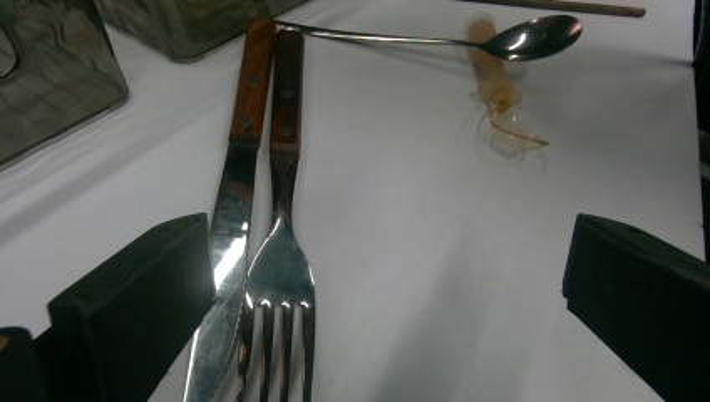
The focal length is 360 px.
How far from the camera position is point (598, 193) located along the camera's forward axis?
0.183 meters

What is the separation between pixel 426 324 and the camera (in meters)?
0.129

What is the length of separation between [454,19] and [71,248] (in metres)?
0.280

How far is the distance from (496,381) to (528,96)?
6.92 inches

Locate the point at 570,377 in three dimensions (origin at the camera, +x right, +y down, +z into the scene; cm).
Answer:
(7.4, 6.1, 12.5)

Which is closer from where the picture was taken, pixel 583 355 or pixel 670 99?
pixel 583 355

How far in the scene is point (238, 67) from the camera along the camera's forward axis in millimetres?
200

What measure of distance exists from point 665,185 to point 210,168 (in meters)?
0.233

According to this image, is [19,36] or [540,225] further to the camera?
[540,225]

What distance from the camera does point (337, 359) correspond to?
11.7cm

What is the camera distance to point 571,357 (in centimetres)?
12.9

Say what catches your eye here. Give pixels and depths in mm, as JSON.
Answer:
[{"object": "worktop", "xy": [401, 208], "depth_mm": 158}]

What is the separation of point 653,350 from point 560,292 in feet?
0.283

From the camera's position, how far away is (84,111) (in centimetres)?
15.6

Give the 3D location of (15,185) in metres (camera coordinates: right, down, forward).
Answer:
(-0.130, -0.006, 0.138)

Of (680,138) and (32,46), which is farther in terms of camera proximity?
(680,138)

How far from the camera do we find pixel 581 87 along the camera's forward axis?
0.797 feet

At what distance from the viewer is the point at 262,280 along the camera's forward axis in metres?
0.127
